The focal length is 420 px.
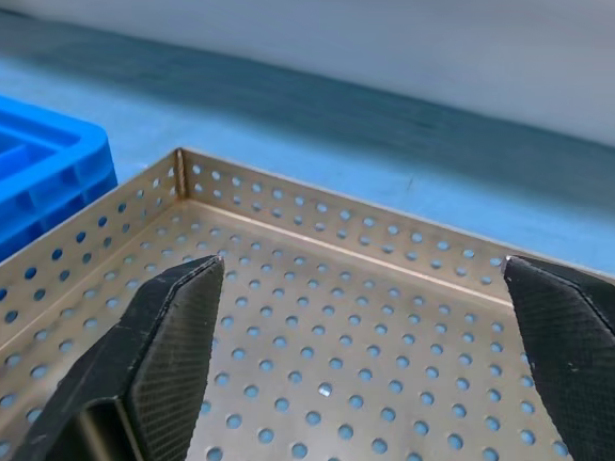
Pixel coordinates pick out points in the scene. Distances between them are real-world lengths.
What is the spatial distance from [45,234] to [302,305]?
0.13 metres

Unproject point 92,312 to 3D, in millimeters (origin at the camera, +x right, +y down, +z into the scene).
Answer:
(-108, 41, 213)

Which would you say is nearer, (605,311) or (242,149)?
(605,311)

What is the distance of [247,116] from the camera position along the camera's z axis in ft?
1.29

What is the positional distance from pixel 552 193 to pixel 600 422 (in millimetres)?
315

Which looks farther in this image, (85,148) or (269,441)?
(85,148)

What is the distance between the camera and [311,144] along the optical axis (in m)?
0.36

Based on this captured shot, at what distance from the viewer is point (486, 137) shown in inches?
15.94

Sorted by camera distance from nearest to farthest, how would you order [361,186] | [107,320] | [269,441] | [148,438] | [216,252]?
1. [148,438]
2. [269,441]
3. [107,320]
4. [216,252]
5. [361,186]

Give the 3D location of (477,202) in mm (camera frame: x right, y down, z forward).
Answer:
(128, -21, 316)

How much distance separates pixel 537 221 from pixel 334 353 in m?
0.19

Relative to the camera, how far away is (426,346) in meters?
0.22

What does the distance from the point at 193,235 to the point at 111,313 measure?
0.07 m

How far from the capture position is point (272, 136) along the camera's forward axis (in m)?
0.37

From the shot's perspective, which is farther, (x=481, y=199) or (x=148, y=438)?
(x=481, y=199)

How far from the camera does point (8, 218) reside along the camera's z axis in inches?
7.55

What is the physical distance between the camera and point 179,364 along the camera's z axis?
0.241 ft

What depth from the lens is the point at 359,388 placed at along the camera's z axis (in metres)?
0.19

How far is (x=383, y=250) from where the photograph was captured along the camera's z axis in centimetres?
25.9

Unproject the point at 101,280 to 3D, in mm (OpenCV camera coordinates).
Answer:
(-111, 27, 229)

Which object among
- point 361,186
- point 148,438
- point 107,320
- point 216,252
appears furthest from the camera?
point 361,186

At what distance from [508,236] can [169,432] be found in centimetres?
27.3
